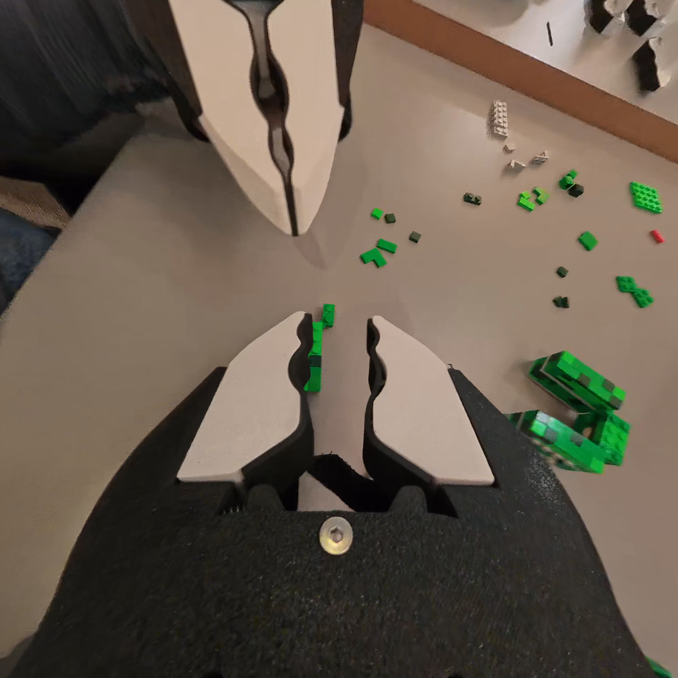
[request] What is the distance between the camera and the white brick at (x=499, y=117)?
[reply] It's roughly 30.1 centimeters from the lens.
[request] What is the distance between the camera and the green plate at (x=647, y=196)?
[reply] It's roughly 31.7 centimeters from the lens.
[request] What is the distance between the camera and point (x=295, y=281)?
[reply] It's roughly 22.0 centimeters from the lens.
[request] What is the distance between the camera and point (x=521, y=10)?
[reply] It's roughly 32.2 centimeters from the lens.
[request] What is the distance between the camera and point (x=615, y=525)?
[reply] It's roughly 21.2 centimeters from the lens.
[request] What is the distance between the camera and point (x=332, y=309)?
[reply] It's roughly 20.8 centimeters from the lens.
